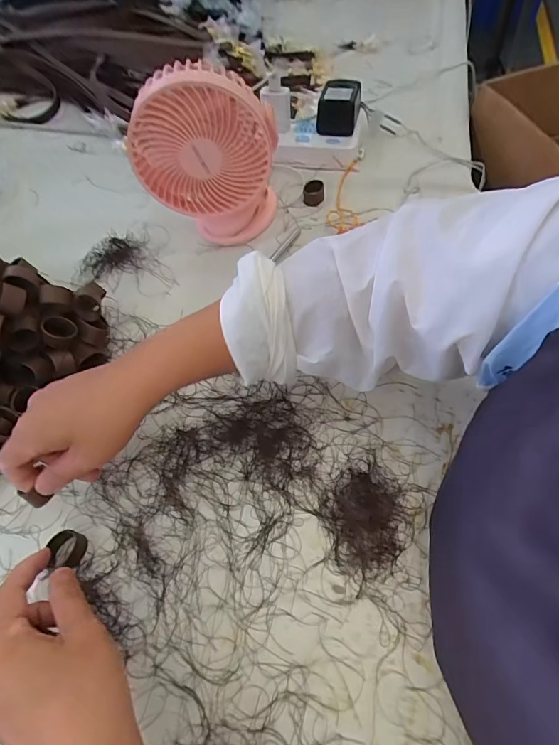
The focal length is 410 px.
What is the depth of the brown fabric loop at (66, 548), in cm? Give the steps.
Opposite edges: (45, 545), (88, 545)
True size ~ 3.4 cm
Apparent size = 88 - 45 = 43 px
Distance = focal length * true size / apparent size = 410 * 3.4 / 43 = 32.4 cm
